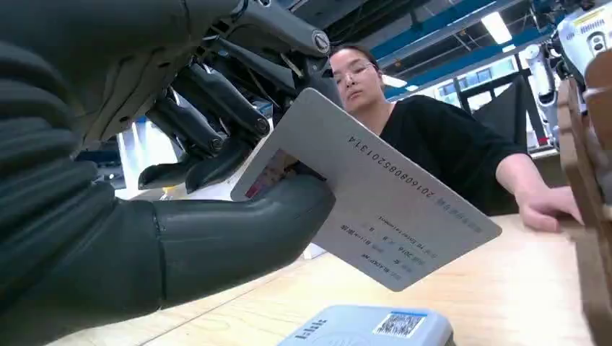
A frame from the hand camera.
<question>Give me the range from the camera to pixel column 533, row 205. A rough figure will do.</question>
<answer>About 42 centimetres.</answer>
